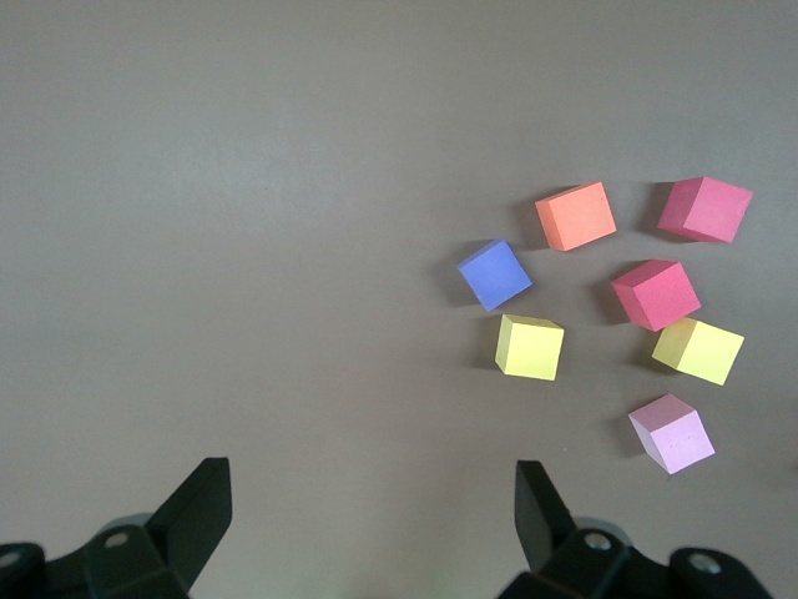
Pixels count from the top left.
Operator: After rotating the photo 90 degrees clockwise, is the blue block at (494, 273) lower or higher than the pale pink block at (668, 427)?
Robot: higher
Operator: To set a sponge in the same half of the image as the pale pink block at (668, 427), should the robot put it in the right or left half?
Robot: right
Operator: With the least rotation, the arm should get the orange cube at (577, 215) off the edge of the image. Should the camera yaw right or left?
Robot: left
